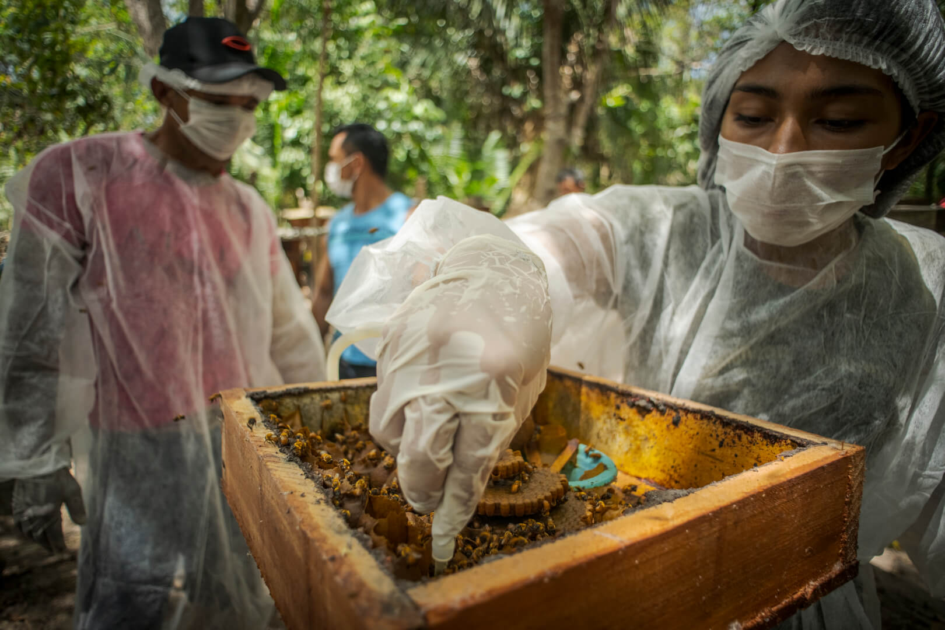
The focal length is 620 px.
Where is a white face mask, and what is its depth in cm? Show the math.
Position in the image: (797, 188)
Opposite edges: (725, 192), (876, 182)
Size in pixels = sqrt((876 - 725)^2 + (192 - 182)^2) = 151 px
Real size ≈ 13.8 cm
Depth = focal length * real size / size in pixels = 620 * 13.8 / 151 = 56.7 cm
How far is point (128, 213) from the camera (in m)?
0.775
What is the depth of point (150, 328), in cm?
77.3
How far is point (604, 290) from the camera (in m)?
0.631
